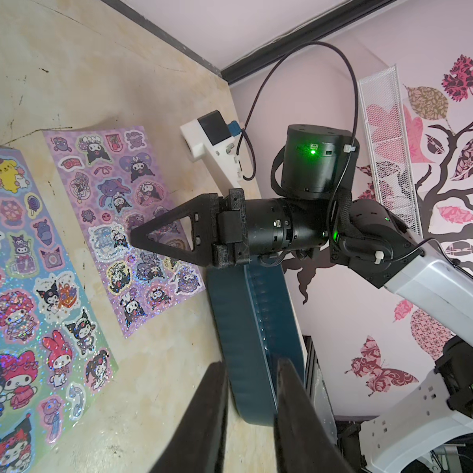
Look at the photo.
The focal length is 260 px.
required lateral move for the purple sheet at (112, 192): Left
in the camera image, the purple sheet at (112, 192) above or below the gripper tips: Above
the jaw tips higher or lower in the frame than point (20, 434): Higher
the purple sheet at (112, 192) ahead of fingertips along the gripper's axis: 6.6 in
